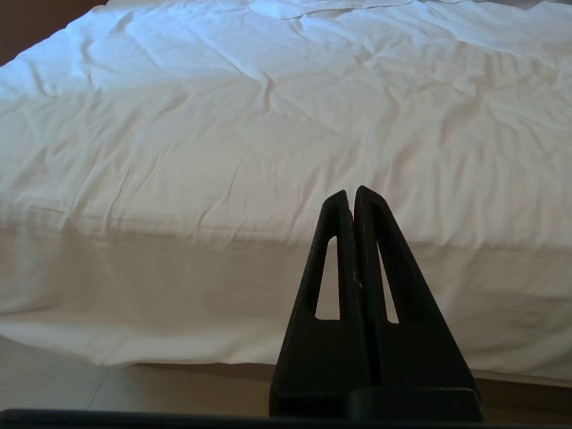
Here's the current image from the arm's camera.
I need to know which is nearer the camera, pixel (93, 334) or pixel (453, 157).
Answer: Pixel (453, 157)
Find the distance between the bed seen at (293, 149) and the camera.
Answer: Around 0.463 m
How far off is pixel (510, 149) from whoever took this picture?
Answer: Around 0.421 m
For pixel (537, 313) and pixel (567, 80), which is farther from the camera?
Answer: Pixel (567, 80)
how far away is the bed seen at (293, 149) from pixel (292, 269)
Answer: Around 0.143 m
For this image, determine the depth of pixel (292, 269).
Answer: Around 0.431 m
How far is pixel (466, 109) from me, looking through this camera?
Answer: Around 0.493 m
